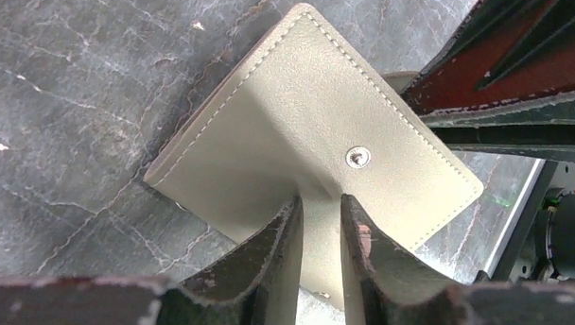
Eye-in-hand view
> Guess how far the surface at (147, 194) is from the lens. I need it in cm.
14.1
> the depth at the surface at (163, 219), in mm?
144
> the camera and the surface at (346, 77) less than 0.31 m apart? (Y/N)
Y
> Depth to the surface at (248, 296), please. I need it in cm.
6.4
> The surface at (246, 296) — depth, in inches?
2.5
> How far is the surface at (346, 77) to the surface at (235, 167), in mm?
47
